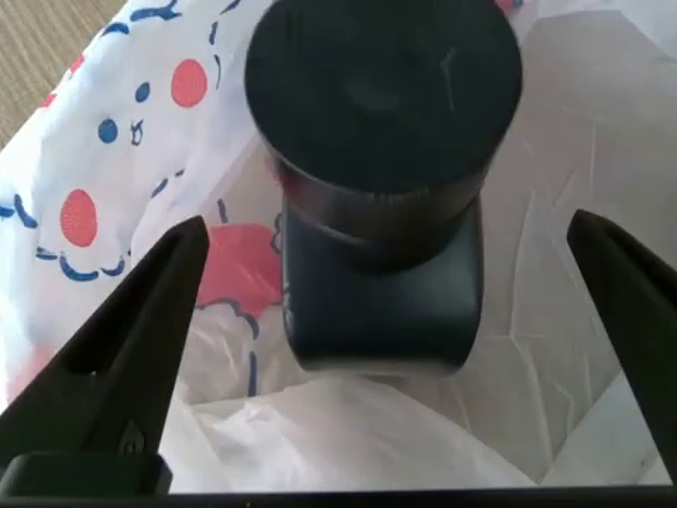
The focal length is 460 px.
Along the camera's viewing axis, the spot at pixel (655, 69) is 18.3cm out.
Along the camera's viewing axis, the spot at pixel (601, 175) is 18.1cm out.
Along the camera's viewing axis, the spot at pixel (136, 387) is 8.3cm out.
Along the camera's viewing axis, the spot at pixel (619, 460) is 15.6cm out.
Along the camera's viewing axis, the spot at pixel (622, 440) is 15.7cm out.
